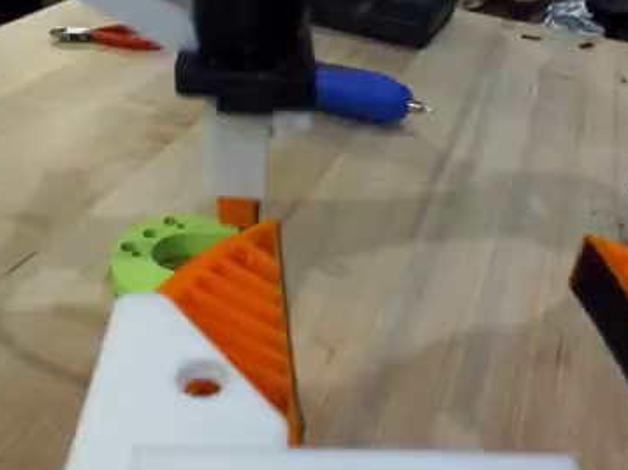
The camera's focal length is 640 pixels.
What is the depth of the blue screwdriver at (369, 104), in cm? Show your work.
Actual span ≈ 4.7 cm
Edge pixels: (366, 122), (376, 72)
Apparent span = √((376 − 366)² + (122 − 72)²) = 51 px
Distance = focal length × actual span ÷ apparent span = 640 × 4.7 ÷ 51 = 59.0 cm
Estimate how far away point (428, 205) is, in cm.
51.3
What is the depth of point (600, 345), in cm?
40.1
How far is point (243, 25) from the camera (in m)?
0.285
